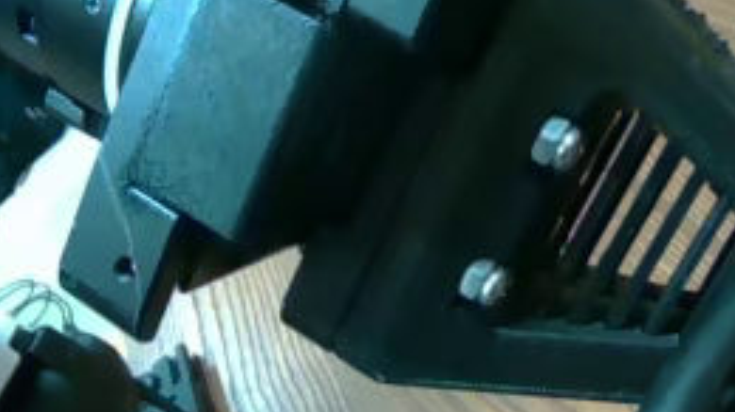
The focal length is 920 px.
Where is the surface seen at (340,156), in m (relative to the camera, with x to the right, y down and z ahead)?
(-0.003, -0.006, 0.109)

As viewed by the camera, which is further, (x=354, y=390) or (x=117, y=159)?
(x=354, y=390)

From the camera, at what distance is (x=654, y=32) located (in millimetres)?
106

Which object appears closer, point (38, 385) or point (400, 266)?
point (400, 266)

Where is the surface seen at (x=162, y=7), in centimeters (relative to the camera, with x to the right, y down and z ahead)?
(-2.1, -2.1, 9.8)

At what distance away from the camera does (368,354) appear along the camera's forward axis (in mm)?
123

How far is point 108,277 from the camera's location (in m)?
0.107

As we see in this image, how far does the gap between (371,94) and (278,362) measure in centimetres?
50.6

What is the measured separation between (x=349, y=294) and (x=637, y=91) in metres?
0.046

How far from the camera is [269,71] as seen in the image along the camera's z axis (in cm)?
9.6

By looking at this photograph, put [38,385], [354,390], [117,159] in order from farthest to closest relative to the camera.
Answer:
1. [354,390]
2. [38,385]
3. [117,159]

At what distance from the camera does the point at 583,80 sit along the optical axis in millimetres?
109

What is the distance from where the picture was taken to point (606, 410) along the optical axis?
43.1 cm

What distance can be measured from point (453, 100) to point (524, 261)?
0.024 m

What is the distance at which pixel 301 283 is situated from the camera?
0.126 m

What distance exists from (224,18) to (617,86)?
47 millimetres

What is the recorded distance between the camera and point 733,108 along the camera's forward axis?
0.108m

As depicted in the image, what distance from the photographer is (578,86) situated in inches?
4.32

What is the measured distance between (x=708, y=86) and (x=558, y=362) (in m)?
0.041

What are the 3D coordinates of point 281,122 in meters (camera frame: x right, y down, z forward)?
(-0.009, -0.009, 0.096)

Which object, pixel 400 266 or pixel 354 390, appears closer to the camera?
pixel 400 266

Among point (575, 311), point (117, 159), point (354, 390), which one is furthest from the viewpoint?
point (354, 390)

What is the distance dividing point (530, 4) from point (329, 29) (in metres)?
0.027
